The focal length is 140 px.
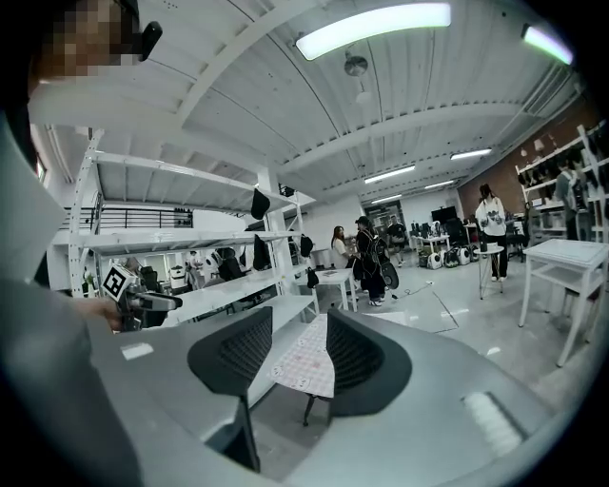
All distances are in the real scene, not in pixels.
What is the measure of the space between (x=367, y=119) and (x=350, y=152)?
83.1 cm

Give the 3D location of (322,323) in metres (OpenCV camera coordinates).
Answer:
(0.144, 0.639, 0.983)

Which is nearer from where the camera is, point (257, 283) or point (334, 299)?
point (257, 283)

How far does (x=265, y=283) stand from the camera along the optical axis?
3.640 feet

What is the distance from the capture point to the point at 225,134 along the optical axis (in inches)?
60.18

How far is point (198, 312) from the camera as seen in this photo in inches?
25.07

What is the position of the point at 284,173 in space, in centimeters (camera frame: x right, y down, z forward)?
(-33.8, -123.1, 257.0)

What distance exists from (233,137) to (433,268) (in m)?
4.828

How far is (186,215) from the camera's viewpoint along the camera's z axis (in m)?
6.508

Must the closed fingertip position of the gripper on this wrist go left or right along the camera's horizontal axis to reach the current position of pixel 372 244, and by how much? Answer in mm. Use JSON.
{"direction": "right", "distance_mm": 1093}

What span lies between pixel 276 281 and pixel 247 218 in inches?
180.87

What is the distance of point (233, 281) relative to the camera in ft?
4.508

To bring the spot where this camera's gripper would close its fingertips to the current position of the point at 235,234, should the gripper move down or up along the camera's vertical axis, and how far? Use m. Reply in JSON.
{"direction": "up", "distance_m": 0.083}

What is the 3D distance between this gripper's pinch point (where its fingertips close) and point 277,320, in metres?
1.367

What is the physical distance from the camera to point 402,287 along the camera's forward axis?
247.6cm

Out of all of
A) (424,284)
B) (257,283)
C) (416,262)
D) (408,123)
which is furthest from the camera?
(416,262)

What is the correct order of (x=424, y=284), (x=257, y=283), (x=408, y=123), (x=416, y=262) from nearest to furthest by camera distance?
(x=257, y=283) → (x=408, y=123) → (x=424, y=284) → (x=416, y=262)

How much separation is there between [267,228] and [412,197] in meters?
5.186

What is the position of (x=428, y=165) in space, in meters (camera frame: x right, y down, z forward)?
(3.457, -2.004, 2.953)

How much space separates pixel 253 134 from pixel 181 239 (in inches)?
70.21

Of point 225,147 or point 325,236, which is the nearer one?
point 225,147

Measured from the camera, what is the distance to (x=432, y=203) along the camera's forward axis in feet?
13.244

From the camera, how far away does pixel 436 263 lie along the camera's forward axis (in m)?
2.738

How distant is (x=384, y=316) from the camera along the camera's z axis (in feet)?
2.814

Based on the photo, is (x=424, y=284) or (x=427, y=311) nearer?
(x=427, y=311)

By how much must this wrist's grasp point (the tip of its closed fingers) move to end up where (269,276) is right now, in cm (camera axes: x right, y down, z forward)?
(-31.3, 31.0, 124.1)

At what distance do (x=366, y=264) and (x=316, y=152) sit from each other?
80.46 inches
